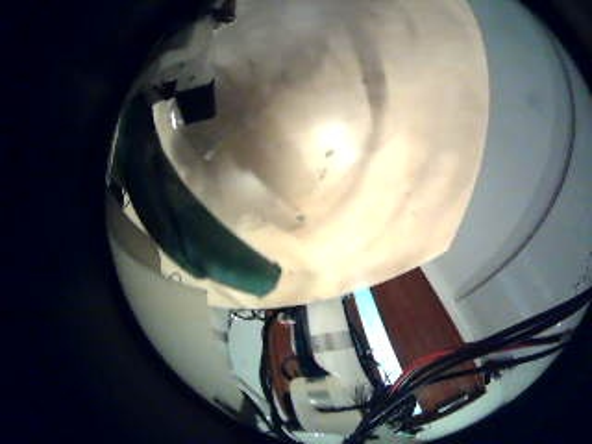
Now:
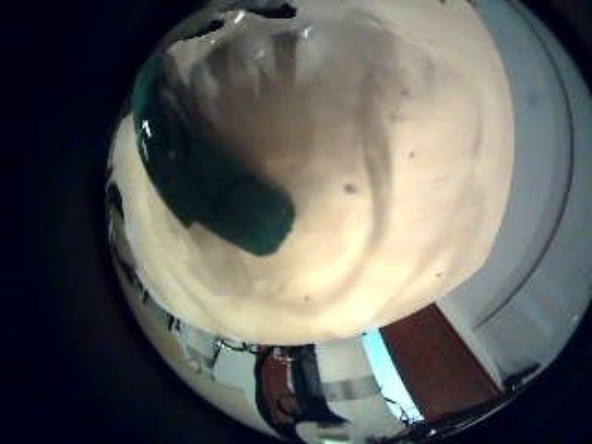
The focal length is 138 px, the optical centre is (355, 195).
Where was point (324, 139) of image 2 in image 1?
[280, 195]
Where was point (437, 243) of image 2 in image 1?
[378, 239]
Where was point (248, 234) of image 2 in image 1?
moved
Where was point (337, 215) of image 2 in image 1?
[298, 229]
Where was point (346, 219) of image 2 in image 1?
[304, 231]
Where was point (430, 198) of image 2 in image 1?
[361, 216]
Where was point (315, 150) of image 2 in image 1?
[277, 201]
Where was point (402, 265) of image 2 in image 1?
[351, 252]
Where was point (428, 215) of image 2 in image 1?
[362, 225]
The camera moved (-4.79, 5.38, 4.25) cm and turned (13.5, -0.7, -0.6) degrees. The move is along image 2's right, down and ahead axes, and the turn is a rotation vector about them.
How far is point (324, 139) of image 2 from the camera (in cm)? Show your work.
Match in image 1: (280, 195)
Lens distortion: small
Corrected for the turn = (280, 195) rotated by (-13.5, 0.7, 0.6) degrees = (280, 227)
Parallax in y = 227 - 139 = 88 px
Pixels from centre = 227 - 195 = 32 px
Depth = (focal length * move down - pixels from centre * move ahead) / parallax = (138 * 5.38 - 32 * 4.25) / 88 = (742.44 - 136) / 88 = 606.44 / 88 = 6.9 cm
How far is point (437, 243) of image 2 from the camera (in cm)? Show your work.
Match in image 1: (378, 239)
Lens distortion: too large to triangulate
Depth: about 11.9 cm
